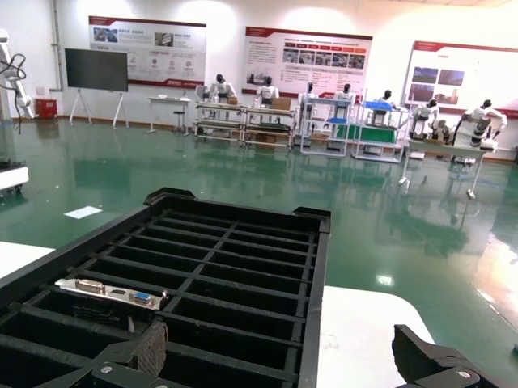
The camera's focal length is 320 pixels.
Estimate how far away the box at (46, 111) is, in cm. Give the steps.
Actual span: about 39.6 cm
Endpoints: (46, 99), (46, 119)
Span in pixels = 119 - 99 = 20 px
Distance from the camera = focal length * actual span / span in pixels = 320 * 39.6 / 20 = 633.6 cm
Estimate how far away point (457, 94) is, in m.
5.874
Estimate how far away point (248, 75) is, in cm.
623.8
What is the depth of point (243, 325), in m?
0.340
